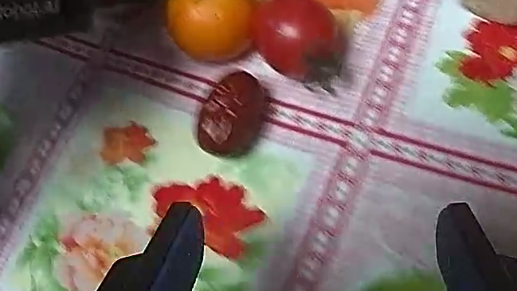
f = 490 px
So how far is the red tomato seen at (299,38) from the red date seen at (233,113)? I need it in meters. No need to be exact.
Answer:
~0.03 meters
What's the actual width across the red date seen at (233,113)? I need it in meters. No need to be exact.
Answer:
0.02 meters
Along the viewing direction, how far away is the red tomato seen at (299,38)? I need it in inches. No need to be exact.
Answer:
It's 7 inches away.
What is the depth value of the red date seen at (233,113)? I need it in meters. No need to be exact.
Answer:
It's 0.16 meters away.
